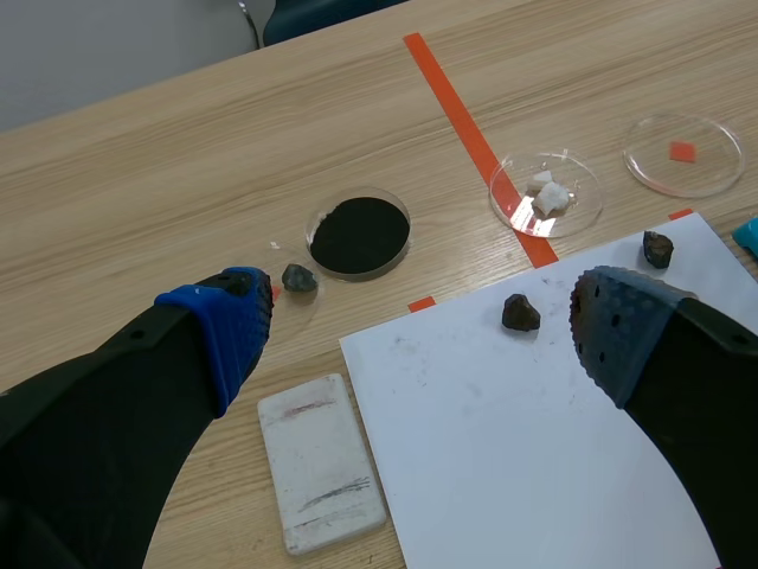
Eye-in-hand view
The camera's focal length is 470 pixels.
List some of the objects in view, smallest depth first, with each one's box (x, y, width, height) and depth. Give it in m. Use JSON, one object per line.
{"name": "blue plastic object", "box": [155, 267, 117, 150], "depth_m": 0.106}
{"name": "white paper sheet", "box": [341, 215, 417, 354], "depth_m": 0.299}
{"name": "dark gray rock", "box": [502, 294, 38, 38], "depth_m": 0.321}
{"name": "dark gray rock", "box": [643, 231, 31, 38], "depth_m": 0.330}
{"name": "dark gray rock", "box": [282, 264, 35, 29], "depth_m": 0.357}
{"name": "petri dish", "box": [233, 242, 93, 104], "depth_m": 0.366}
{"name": "white crystal", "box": [533, 181, 38, 35], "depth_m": 0.370}
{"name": "white crystal", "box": [527, 171, 26, 22], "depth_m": 0.382}
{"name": "petri dish", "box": [306, 186, 105, 96], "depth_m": 0.384}
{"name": "black powder", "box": [310, 197, 100, 78], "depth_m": 0.389}
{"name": "petri dish", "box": [489, 149, 115, 89], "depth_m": 0.390}
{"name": "petri dish", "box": [623, 114, 122, 84], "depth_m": 0.393}

